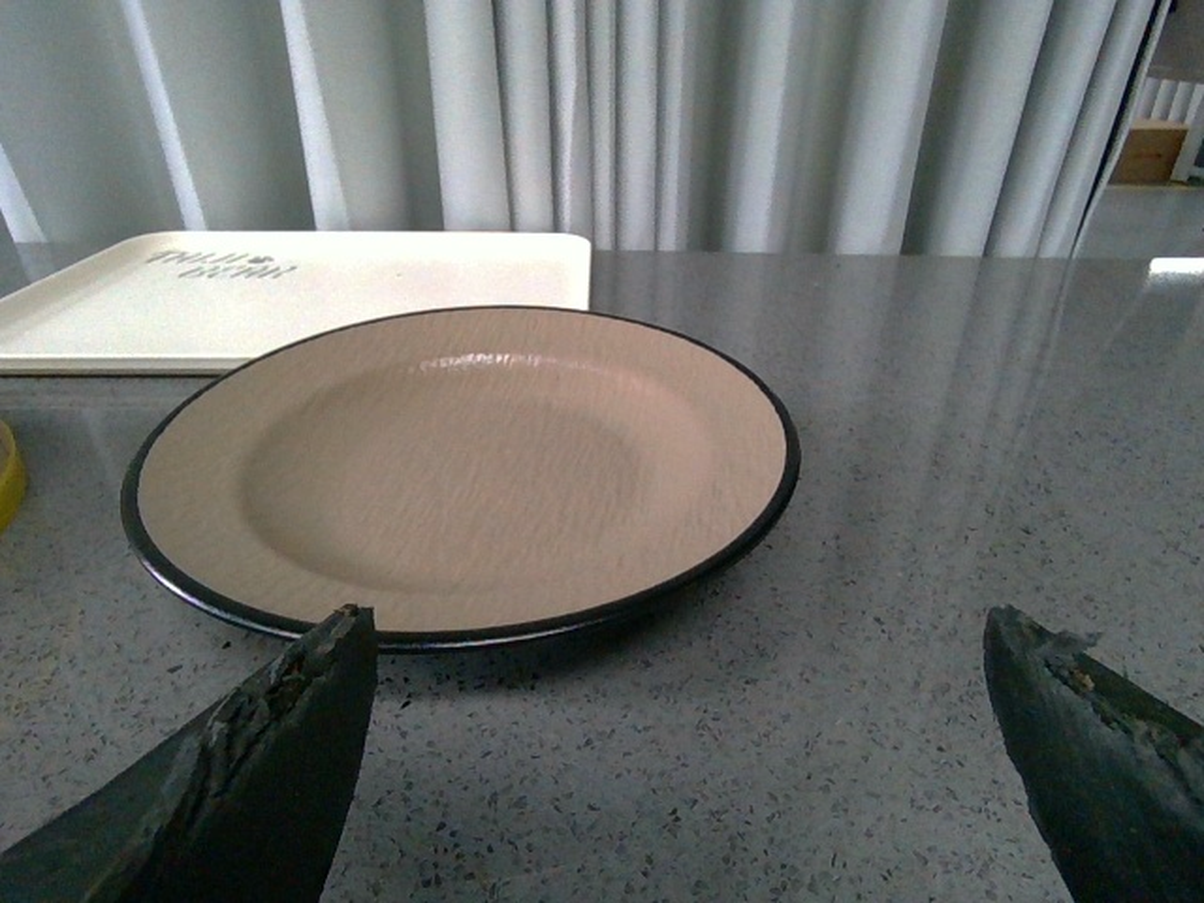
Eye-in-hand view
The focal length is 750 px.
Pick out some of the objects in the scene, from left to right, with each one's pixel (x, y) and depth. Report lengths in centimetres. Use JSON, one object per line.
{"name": "yellow round object", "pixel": [12, 469], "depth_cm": 30.9}
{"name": "white tray", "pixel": [219, 301], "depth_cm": 52.8}
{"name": "brown plate", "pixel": [476, 476], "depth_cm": 29.4}
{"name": "white curtain", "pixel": [851, 126], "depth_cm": 62.4}

